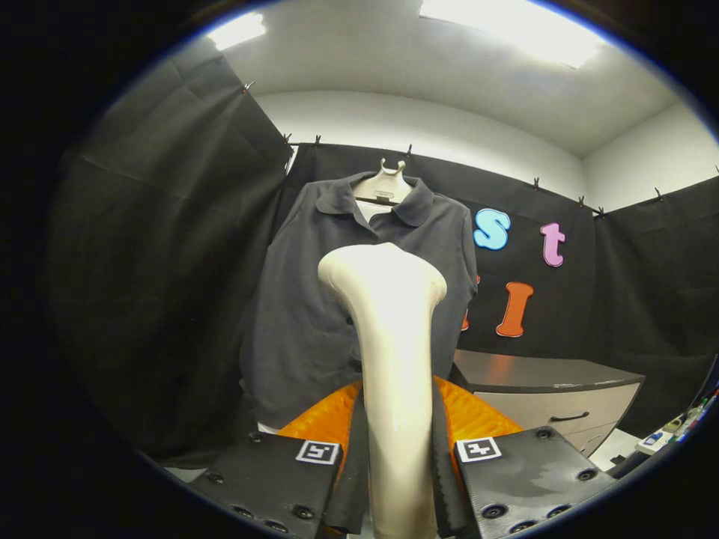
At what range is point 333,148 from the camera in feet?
4.855

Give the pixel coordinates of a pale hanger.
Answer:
(386,183)

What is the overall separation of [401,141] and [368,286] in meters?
2.338

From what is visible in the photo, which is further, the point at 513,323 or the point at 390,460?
the point at 513,323

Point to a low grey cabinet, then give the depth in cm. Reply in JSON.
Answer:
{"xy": [552, 389], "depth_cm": 30.6}

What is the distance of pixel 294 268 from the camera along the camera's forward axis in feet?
1.632

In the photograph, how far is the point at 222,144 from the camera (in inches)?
31.84

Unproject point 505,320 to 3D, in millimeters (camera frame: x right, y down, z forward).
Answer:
(722, 291, 1049)

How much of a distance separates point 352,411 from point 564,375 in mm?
610

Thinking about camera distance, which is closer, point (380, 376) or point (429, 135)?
point (380, 376)

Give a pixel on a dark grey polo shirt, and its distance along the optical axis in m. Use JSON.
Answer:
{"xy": [305, 314], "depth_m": 0.470}

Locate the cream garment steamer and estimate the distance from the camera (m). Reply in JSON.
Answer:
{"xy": [387, 337], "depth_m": 0.117}

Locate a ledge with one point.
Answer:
[672, 430]

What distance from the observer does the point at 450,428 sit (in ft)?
0.245

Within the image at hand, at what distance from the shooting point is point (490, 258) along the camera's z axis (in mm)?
1117

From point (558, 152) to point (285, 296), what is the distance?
3274 mm

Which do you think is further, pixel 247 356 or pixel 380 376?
pixel 247 356

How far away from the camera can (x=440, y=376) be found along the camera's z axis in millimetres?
405

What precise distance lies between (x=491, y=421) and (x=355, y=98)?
10.709 feet

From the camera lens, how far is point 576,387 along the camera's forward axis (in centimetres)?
29.7

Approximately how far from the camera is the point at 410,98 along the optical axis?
2.194m

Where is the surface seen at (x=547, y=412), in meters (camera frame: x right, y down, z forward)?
(0.354, 0.327, 0.293)
